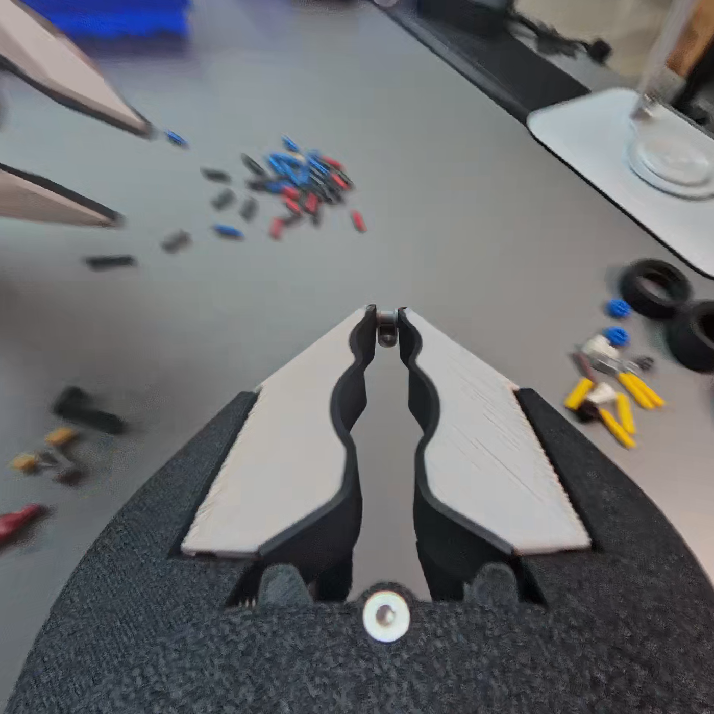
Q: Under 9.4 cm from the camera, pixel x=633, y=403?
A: no
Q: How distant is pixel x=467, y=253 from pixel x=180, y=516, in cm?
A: 25.3
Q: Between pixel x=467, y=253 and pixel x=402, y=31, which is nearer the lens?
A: pixel x=467, y=253
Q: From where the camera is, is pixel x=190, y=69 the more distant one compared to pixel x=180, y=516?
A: yes
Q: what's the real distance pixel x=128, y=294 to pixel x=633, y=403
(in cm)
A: 29.8
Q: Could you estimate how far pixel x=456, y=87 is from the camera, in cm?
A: 38.7
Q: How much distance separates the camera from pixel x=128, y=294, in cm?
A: 24.8
